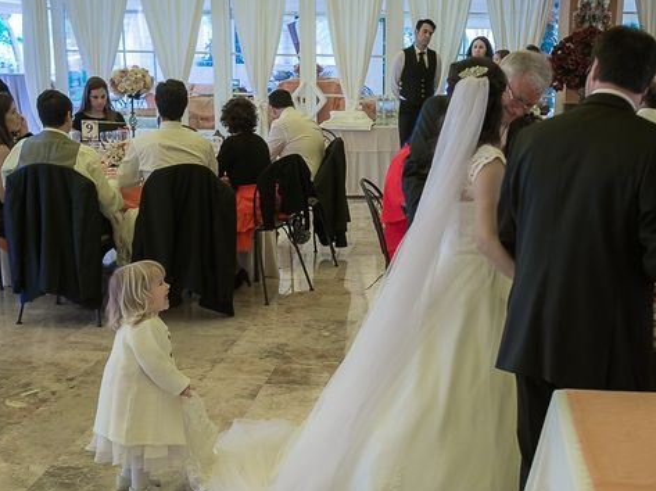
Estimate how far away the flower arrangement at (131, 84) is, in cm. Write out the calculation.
Endpoints: (109, 82), (154, 82)
True size ≈ 34.0 cm
Size in the image = 154 - 109 = 45 px
Focal length ≈ 890 px
Depth = focal length · true size / size in the image = 890 · 34.0 / 45 = 672.4 cm
